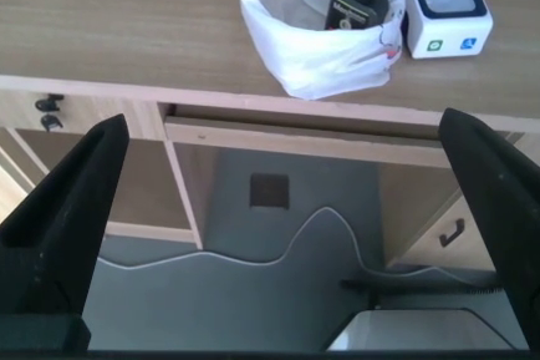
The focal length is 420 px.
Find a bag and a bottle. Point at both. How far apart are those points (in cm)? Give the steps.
Bag: pixel (322, 62), depth ≈ 43.4 cm
Bottle: pixel (358, 3), depth ≈ 45.2 cm
Offset in the image plane ≈ 8.2 cm
Depth offset = 45.2 - 43.4 = 1.8 cm
Distance = √(offset in the image plane² + depth offset²) = √(8.2² + 1.8²) = 8.4 cm
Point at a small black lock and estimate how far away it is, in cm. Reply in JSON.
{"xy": [49, 121], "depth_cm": 57.6}
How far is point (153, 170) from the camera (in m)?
1.10
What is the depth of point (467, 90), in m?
0.51
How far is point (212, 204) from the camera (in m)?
1.18
